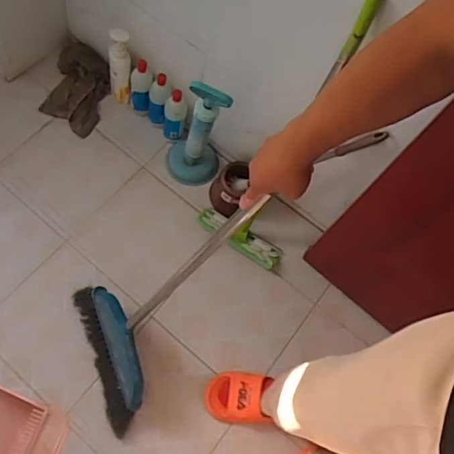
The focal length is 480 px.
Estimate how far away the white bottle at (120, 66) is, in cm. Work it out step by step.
Opposite edges: (117, 28), (122, 103)
Real size ≈ 23.2 cm
Size in the image = √((122 - 117)² + (103 - 28)²) = 75 px
Distance from the camera = focal length × real size / size in the image = 480 × 23.2 / 75 = 148.5 cm
